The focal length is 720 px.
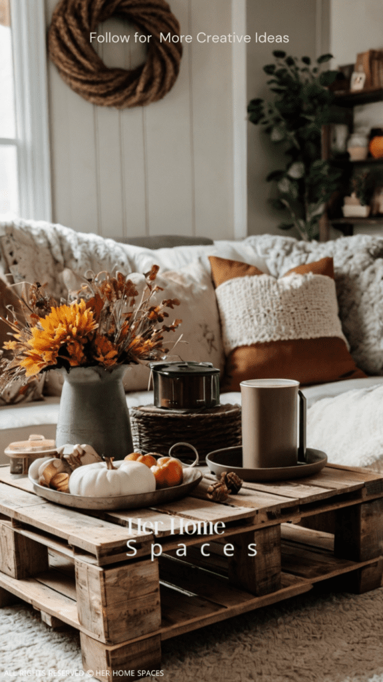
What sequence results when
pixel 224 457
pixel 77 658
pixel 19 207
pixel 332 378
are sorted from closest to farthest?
pixel 77 658, pixel 224 457, pixel 332 378, pixel 19 207

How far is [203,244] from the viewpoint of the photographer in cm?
298

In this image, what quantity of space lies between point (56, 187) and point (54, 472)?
2058 mm

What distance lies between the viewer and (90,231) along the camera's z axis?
10.2 ft

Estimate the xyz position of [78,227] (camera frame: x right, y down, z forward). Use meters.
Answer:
(-0.48, -0.48, 3.06)

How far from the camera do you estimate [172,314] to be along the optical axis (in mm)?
2234

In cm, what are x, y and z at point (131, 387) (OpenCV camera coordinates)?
(-18, 14, 221)

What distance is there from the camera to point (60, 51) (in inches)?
113

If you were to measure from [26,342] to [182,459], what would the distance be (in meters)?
0.36

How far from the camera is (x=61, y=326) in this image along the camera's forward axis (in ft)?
4.03

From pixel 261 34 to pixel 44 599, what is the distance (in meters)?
3.08

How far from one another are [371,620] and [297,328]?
1203 millimetres

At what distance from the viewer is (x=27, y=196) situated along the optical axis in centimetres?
293

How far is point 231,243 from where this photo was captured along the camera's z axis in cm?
275

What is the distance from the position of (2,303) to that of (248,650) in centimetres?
123

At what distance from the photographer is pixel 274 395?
1211 mm

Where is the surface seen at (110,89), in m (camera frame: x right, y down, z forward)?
(-0.34, -1.05, 3.02)

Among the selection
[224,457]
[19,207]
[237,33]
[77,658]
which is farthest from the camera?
[237,33]

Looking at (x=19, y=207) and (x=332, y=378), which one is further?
(x=19, y=207)

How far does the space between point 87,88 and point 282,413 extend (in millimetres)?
2184

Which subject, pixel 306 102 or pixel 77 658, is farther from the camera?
pixel 306 102

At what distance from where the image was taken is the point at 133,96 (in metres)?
3.10

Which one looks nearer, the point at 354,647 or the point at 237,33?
the point at 354,647
